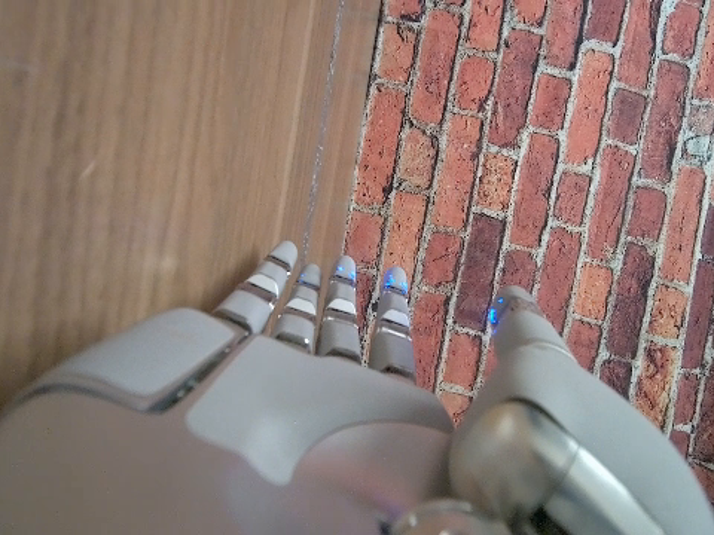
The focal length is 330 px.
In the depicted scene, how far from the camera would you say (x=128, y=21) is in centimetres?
9.3

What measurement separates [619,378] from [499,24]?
60.0 cm

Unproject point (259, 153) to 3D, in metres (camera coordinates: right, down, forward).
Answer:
(-0.053, -0.057, 0.186)

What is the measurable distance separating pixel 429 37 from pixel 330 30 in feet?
1.183

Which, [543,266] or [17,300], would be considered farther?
[543,266]

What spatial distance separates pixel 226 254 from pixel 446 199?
0.462 m

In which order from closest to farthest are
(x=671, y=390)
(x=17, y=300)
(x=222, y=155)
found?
1. (x=17, y=300)
2. (x=222, y=155)
3. (x=671, y=390)

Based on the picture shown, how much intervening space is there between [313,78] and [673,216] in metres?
0.649

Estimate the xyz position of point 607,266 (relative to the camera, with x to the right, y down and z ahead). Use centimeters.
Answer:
(43.5, -0.1, 55.0)

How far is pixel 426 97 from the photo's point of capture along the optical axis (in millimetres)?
564

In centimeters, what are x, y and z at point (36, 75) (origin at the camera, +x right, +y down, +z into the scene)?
(-6.5, -3.6, 7.3)

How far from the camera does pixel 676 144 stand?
1.794 ft

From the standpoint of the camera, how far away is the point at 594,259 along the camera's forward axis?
549mm

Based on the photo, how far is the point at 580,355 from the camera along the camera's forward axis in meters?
0.549

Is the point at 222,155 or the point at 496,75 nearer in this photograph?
the point at 222,155

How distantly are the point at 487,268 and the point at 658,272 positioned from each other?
300 mm

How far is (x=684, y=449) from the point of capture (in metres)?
0.550

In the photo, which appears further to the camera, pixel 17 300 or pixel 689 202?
pixel 689 202

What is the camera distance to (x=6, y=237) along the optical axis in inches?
2.82

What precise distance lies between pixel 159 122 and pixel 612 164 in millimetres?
679

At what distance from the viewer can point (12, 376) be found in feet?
0.251

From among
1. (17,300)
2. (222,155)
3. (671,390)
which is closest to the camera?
(17,300)

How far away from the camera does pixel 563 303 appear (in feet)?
1.805
